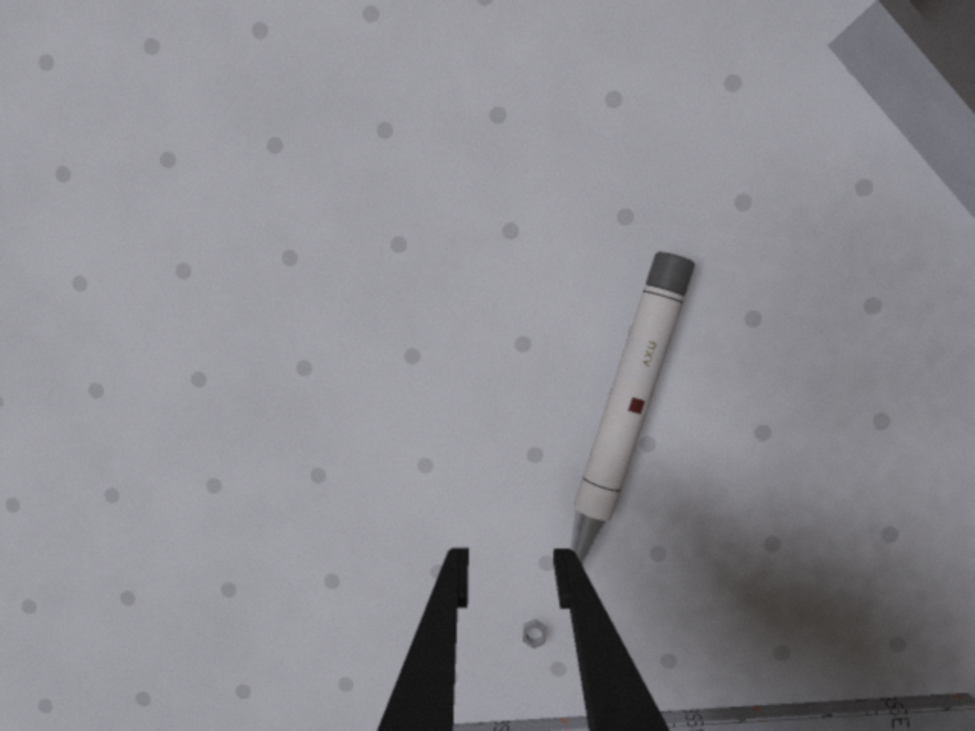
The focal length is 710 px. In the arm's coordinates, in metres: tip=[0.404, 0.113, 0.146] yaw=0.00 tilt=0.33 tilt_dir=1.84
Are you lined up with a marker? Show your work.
Marker: at (629, 398)
Going straight down, the gripper lands at: (522, 458)
Offset right in the picture: about 0.041 m
Offset up in the picture: about 0.029 m
Picture right, in the arm's axes = (cos(yaw), sin(yaw)) = (cos(0.00), sin(0.00)) = (1.000, 0.000)
Picture up, in the arm's axes = (-sin(yaw), cos(yaw)) = (0.000, 1.000)
Move = offset right * picture right + offset up * picture up = 0.041 * (1.000, 0.000) + 0.029 * (0.000, 1.000) = (0.041, 0.029) m
New position = tip + move = (0.404, 0.113) + (0.041, 0.029) = (0.445, 0.142) m
Length of the move = sqrt(0.041^2 + 0.029^2) = 0.050 m
Lined up (within 0.02 m)? 0.050 >= 0.02, so no
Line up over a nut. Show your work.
Nut: at (533, 641)
Going straight down, the gripper lands at: (522, 458)
Offset right in the picture: about 0.006 m
Offset up in the picture: about -0.077 m
Picture right, in the arm's axes = (cos(yaw), sin(yaw)) = (cos(0.00), sin(0.00)) = (1.000, 0.000)
Picture up, in the arm's axes = (-sin(yaw), cos(yaw)) = (0.000, 1.000)
Move = offset right * picture right + offset up * picture up = 0.006 * (1.000, 0.000) + (-0.077) * (0.000, 1.000) = (0.006, -0.077) m
New position = tip + move = (0.404, 0.113) + (0.006, -0.077) = (0.410, 0.036) m
Length of the move = sqrt(0.006^2 + (-0.077)^2) = 0.077 m
Already lined up (within 0.02 m)? 0.077 >= 0.02, so no
